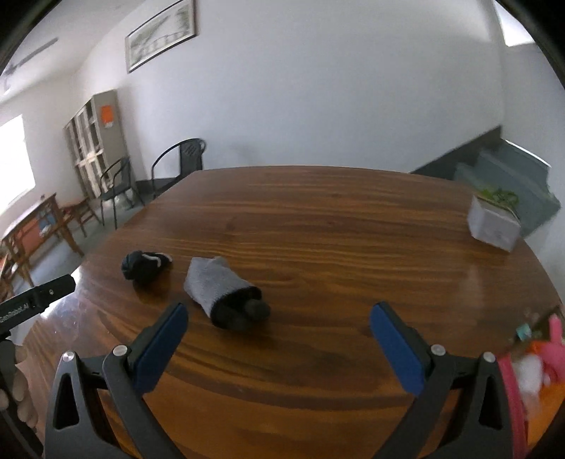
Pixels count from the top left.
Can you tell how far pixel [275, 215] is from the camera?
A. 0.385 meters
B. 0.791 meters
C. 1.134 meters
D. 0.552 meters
A.
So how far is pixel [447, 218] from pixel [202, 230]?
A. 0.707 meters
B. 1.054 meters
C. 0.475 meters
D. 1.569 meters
C.
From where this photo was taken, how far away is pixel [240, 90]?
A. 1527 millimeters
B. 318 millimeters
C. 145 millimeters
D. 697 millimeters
A.
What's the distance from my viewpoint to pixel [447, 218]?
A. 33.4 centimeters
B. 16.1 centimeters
A.
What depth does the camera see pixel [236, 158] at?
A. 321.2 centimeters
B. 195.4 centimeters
B.
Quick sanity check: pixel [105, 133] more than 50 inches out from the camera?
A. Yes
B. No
A.
